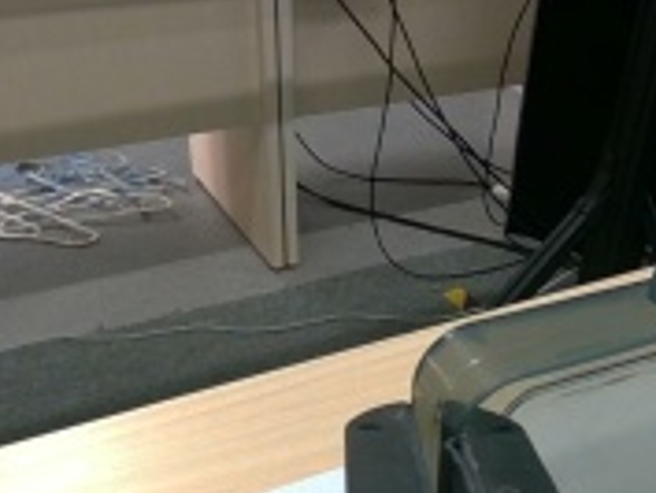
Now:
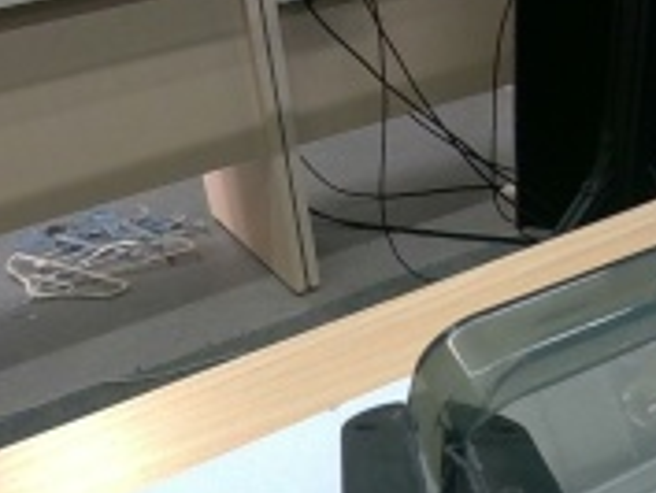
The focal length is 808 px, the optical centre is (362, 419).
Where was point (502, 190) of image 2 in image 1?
[492, 190]
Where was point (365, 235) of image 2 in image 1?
[349, 217]
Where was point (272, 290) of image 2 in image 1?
[248, 263]
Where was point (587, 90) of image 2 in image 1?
[596, 107]
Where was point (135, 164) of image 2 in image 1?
[122, 115]
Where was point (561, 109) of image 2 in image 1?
[567, 121]
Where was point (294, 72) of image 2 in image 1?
[299, 41]
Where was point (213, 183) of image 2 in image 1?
[198, 142]
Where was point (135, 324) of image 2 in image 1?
[101, 279]
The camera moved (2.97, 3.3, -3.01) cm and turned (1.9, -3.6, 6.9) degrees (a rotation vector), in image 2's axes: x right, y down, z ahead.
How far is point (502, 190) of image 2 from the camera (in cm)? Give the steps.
Match in image 1: (492, 190)
Lens distortion: small
Without the rotation = (492, 190) rotated by (-1.9, 3.6, -6.9) degrees = (516, 199)
Parallax in x = 516 - 502 = 14 px
Pixels from centre = 516 - 362 = 154 px
Depth = (focal length × move right - pixels from centre × move ahead) / parallax = (808 × 2.97 - 154 × (-3.01)) / 14 = (2399.76 - (-463.54)) / 14 = 2863.3 / 14 = 204.5 cm
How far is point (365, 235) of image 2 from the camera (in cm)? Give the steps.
Match in image 1: (349, 217)
Lens distortion: small
Without the rotation = (349, 217) rotated by (-1.9, 3.6, -6.9) degrees = (377, 245)
Parallax in x = 377 - 365 = 12 px
Pixels from centre = 377 - 362 = 15 px
Depth = (focal length × move right - pixels from centre × move ahead) / parallax = (808 × 2.97 - 15 × (-3.01)) / 12 = (2399.76 - (-45.15)) / 12 = 2444.91 / 12 = 203.7 cm
